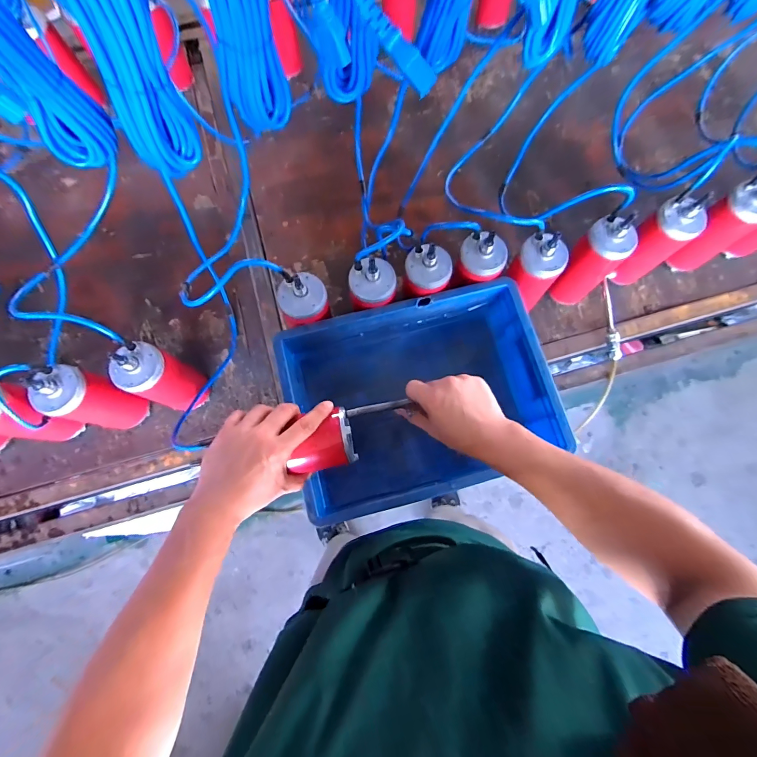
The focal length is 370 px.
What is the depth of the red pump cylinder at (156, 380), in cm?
60.9
